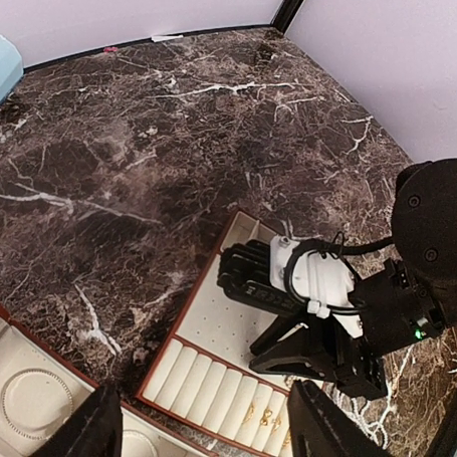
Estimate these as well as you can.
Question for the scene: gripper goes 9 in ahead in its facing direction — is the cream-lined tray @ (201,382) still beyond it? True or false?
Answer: False.
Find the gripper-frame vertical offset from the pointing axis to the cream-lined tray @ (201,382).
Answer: Down by 5.4 in.
